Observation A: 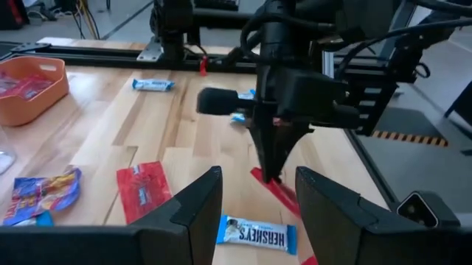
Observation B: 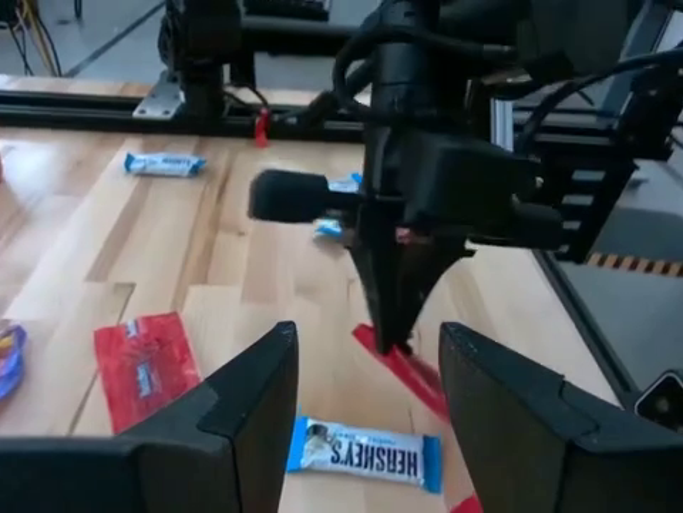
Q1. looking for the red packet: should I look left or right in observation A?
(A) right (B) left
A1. (B) left

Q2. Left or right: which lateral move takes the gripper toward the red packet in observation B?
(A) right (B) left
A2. (B) left

